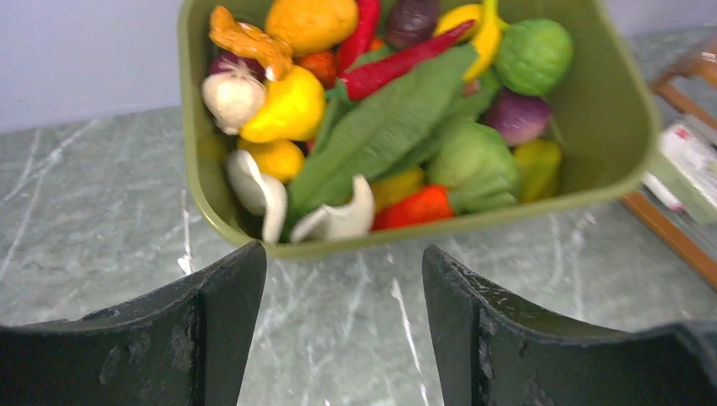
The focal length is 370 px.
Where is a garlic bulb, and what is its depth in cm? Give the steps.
Location: (232, 90)
Edge pixels: (210, 111), (261, 84)
Apparent span = √((261 - 210)² + (111 - 84)²) = 58 px
True span ≈ 4.9 cm
Depth = focal length × true span / apparent span = 370 × 4.9 / 58 = 31.3 cm
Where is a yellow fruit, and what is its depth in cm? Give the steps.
Location: (312, 24)
Edge pixels: (265, 28), (354, 28)
Apparent span = 354 - 265 = 89 px
True span ≈ 8.4 cm
Depth = focal length × true span / apparent span = 370 × 8.4 / 89 = 34.9 cm
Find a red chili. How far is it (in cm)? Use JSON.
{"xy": [364, 79], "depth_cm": 33.2}
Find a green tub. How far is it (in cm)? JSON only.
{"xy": [605, 118], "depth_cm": 34.1}
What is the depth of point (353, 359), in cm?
38.5
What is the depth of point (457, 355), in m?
0.097
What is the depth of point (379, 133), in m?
0.321
